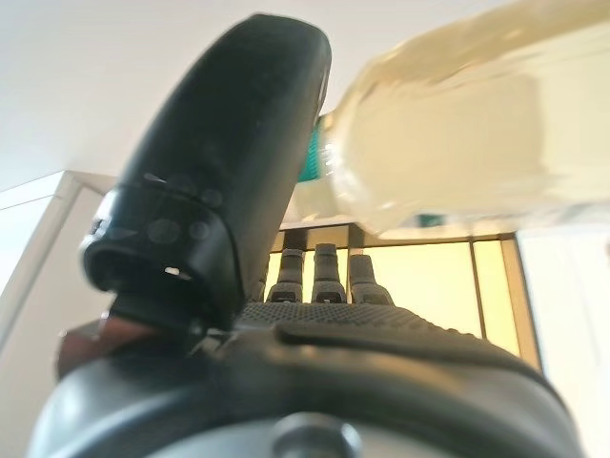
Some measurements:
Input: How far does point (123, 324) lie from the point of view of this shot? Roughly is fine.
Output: 5 cm
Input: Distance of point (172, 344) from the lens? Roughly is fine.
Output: 5 cm
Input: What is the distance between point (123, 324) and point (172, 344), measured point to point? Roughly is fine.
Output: 1 cm
